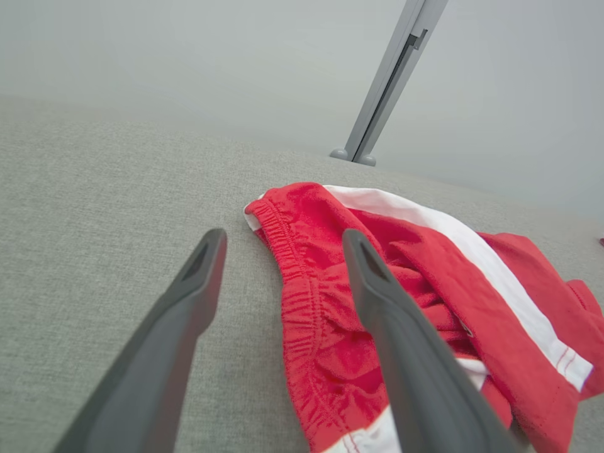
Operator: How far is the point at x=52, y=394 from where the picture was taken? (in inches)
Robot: 5.5 in
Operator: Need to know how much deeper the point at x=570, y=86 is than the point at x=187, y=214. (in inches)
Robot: 14.3 in
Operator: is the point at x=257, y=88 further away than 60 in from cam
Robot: No
